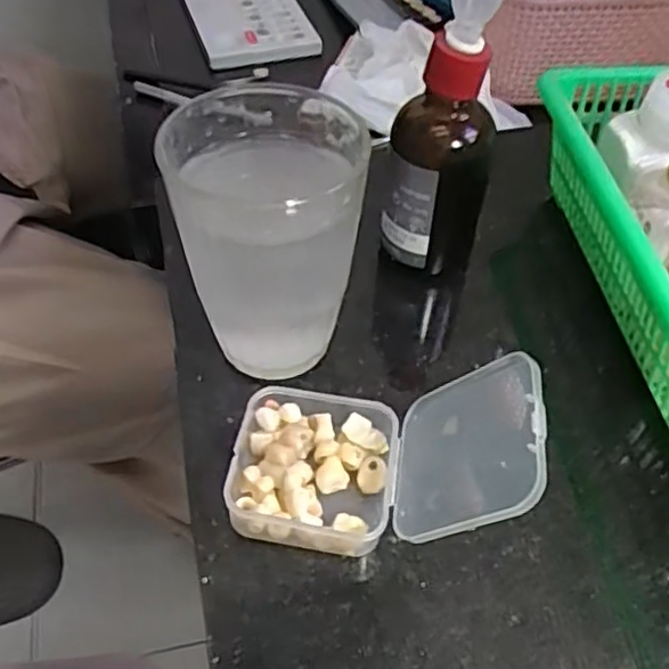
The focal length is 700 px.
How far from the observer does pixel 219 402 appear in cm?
27.7

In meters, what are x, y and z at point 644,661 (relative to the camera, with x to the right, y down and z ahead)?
(0.097, 0.103, 0.212)

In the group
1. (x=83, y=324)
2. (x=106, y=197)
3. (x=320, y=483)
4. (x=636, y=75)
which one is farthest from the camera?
(x=106, y=197)

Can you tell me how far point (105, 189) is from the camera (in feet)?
2.514

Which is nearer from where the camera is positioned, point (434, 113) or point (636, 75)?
point (434, 113)

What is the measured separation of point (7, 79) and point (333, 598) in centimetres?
70.7

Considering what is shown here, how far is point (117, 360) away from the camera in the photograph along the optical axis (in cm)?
56.8

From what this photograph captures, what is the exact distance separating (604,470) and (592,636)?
65mm

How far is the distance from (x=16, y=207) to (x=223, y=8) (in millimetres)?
251

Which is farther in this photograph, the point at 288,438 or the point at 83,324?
the point at 83,324

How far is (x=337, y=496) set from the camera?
0.809 ft

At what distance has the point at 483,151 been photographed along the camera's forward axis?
0.291m

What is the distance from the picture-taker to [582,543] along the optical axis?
239mm

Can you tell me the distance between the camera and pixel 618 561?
0.235m

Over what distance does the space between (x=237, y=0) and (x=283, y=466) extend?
521 millimetres

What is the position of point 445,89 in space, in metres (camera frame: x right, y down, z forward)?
(0.042, -0.091, 0.273)

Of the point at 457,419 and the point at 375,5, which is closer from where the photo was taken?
the point at 457,419

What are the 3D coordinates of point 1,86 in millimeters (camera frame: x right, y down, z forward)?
(-338, -250, 744)

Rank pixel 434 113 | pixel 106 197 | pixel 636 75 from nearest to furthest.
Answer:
1. pixel 434 113
2. pixel 636 75
3. pixel 106 197

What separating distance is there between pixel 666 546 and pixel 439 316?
145mm

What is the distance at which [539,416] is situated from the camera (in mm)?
204

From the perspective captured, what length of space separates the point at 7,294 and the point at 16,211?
3.96 inches

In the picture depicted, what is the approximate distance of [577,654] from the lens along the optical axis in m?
0.213
